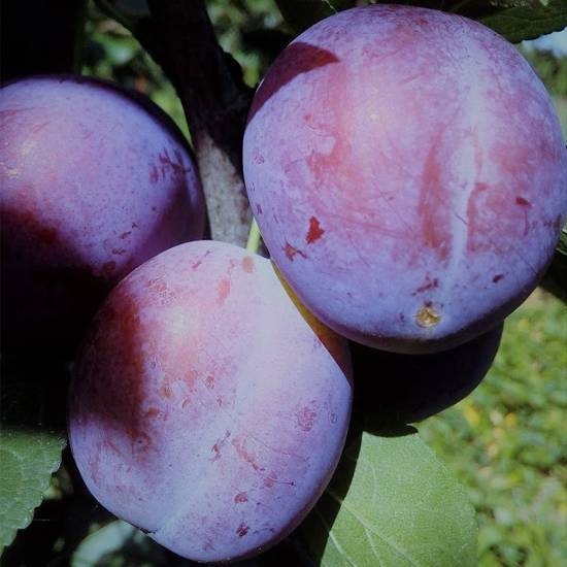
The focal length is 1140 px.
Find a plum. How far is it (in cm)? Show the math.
Position in the image: (419, 379)
Opposite edges: (356, 398), (495, 355)
Apparent span = √((495 − 356)² + (398 − 355)²) = 145 px
Actual span ≈ 2.4 cm
Depth = focal length × actual span / apparent span = 1140 × 2.4 / 145 = 18.9 cm
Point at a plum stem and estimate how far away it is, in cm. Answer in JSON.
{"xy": [254, 237], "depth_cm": 17.1}
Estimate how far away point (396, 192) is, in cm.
14.3
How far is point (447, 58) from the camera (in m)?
0.147
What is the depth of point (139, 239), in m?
0.169
